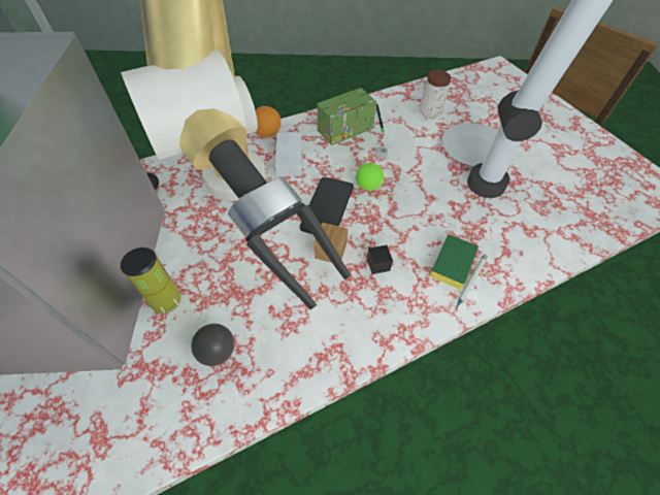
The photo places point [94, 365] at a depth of 60.0 cm.
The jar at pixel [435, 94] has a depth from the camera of 95.0 cm.
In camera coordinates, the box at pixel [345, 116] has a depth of 89.8 cm.
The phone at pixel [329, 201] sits 82.6 cm from the camera.
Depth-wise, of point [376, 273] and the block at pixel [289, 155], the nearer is point [376, 273].
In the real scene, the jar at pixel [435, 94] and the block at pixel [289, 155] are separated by 39.8 cm, point to point.
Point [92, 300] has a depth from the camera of 53.9 cm.
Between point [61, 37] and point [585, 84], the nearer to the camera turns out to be point [61, 37].
